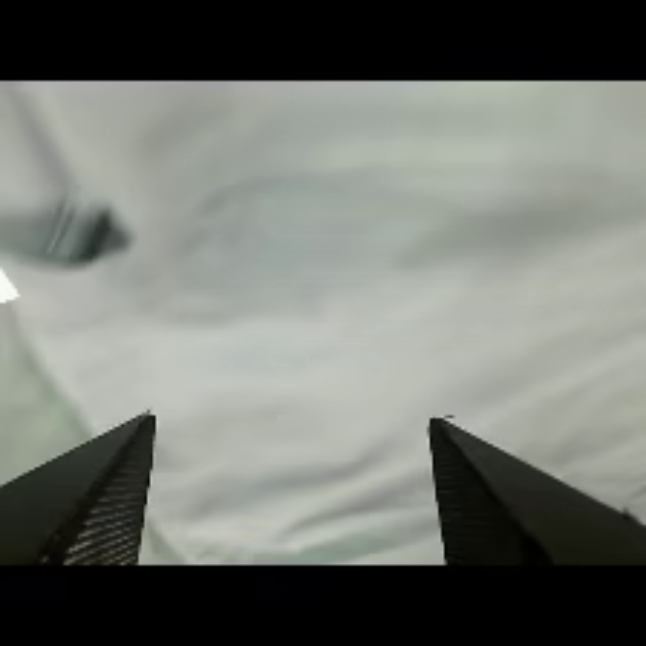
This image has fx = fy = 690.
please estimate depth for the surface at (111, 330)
8.8 in.
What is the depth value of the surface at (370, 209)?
7.8 in.
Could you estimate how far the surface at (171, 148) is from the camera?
7.0 in.
